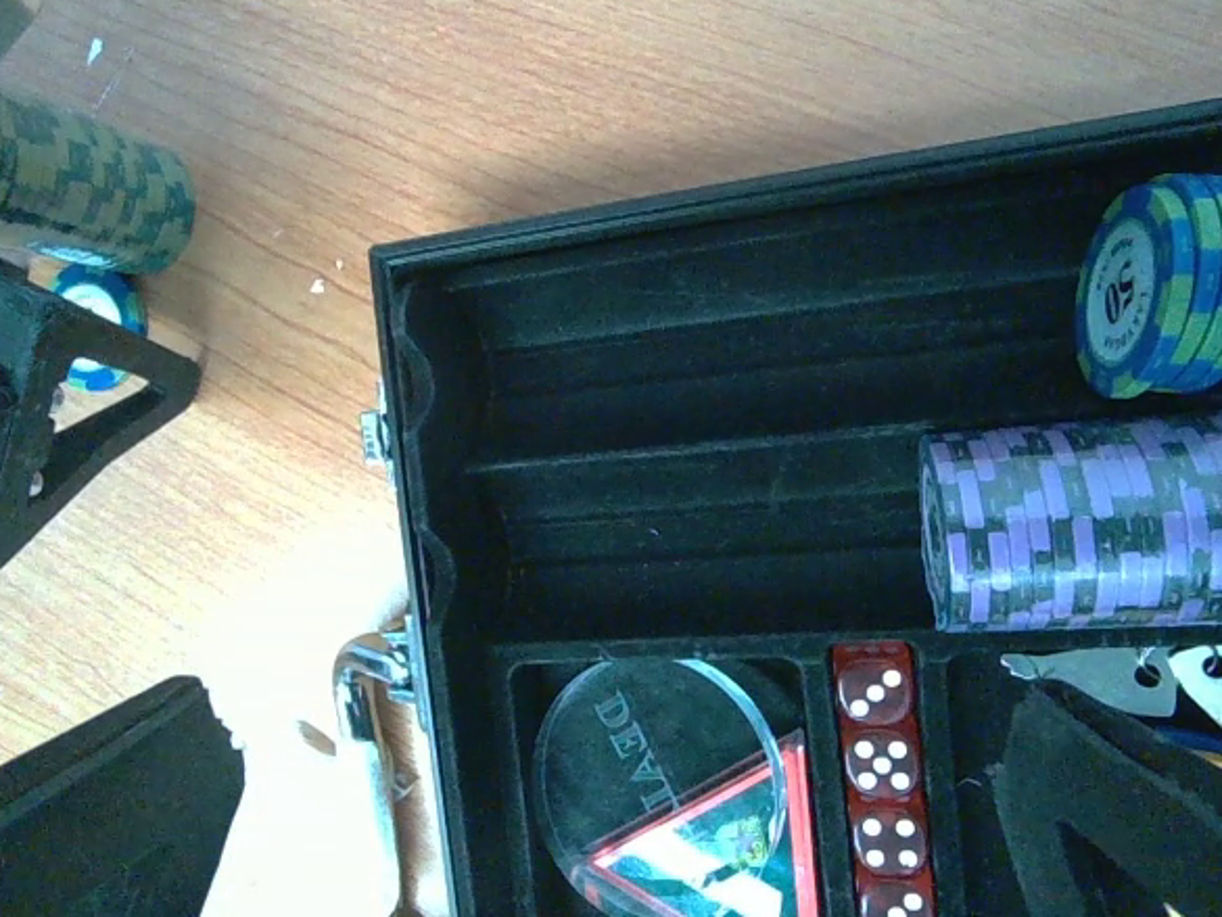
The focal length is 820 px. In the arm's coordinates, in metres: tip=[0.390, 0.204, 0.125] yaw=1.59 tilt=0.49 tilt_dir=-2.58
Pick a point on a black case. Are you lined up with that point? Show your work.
Black case: at (667, 402)
Going straight down, the gripper lands at: (729, 562)
Gap right in the picture ~ -0.016 m
Gap up in the picture ~ 0.037 m
Picture right, in the arm's axes = (cos(yaw), sin(yaw)) = (cos(1.59), sin(1.59)) = (-0.019, 1.000)
Picture up, in the arm's axes = (-sin(yaw), cos(yaw)) = (-1.000, -0.019)
Move = gap right * picture right + gap up * picture up = -0.016 * (-0.019, 1.000) + 0.037 * (-1.000, -0.019) = (-0.037, -0.017) m
Target = tip + move = (0.390, 0.204) + (-0.037, -0.017) = (0.353, 0.187) m
Length of the move = sqrt((-0.037)**2 + (-0.017)**2) = 0.041 m
Lined up (within 0.02 m)? 0.041 >= 0.02, so no
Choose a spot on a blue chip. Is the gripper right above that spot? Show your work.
Blue chip: at (1135, 287)
Going straight down, the gripper lands at: (729, 562)
Gap right in the picture ~ 0.077 m
Gap up in the picture ~ 0.060 m
Picture right, in the arm's axes = (cos(yaw), sin(yaw)) = (cos(1.59), sin(1.59)) = (-0.019, 1.000)
Picture up, in the arm's axes = (-sin(yaw), cos(yaw)) = (-1.000, -0.019)
Move = gap right * picture right + gap up * picture up = 0.077 * (-0.019, 1.000) + 0.060 * (-1.000, -0.019) = (-0.061, 0.076) m
Target = tip + move = (0.390, 0.204) + (-0.061, 0.076) = (0.329, 0.280) m
Length of the move = sqrt((-0.061)**2 + 0.076**2) = 0.097 m
Lined up (within 0.02 m)? 0.097 >= 0.02, so no
